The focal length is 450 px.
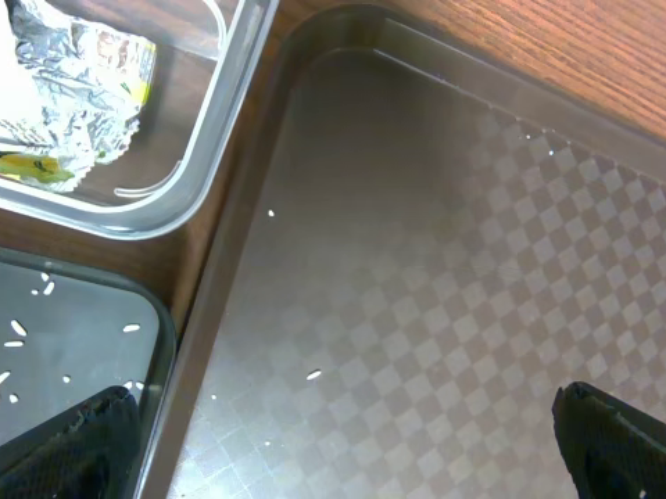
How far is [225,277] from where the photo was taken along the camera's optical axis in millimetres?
199

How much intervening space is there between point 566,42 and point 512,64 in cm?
4.1

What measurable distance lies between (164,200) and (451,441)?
0.182 meters

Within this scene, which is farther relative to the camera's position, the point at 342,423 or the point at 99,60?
the point at 342,423

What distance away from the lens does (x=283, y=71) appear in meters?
0.205

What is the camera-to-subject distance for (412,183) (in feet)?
0.742

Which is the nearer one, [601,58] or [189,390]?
[189,390]

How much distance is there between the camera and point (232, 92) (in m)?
0.199

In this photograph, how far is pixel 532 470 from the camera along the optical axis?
241mm

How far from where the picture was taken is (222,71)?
0.645 feet

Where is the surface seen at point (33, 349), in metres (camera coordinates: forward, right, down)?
(0.181, -0.120, 0.040)

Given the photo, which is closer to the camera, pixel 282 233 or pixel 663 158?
pixel 282 233

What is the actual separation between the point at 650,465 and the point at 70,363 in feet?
0.643

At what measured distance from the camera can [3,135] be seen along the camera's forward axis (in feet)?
0.412

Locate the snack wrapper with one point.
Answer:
[77,97]

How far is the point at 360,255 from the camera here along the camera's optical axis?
21.8cm

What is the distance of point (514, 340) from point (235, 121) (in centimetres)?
18.0

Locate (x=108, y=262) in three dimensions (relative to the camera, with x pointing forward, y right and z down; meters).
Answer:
(0.191, -0.094, 0.006)
